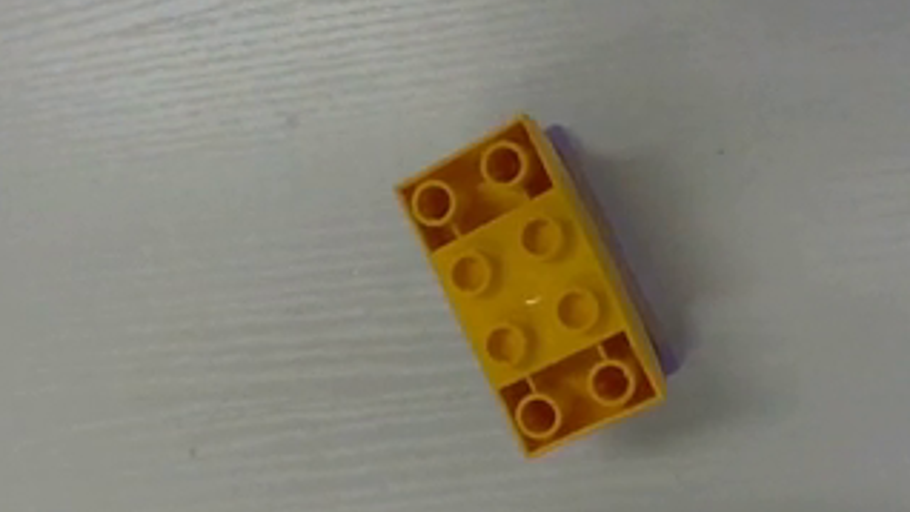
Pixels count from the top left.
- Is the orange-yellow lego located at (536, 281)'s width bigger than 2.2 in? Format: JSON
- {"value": false}
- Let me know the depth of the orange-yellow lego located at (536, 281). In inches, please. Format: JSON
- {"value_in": 8.9}
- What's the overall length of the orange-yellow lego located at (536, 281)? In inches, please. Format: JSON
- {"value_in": 2.5}
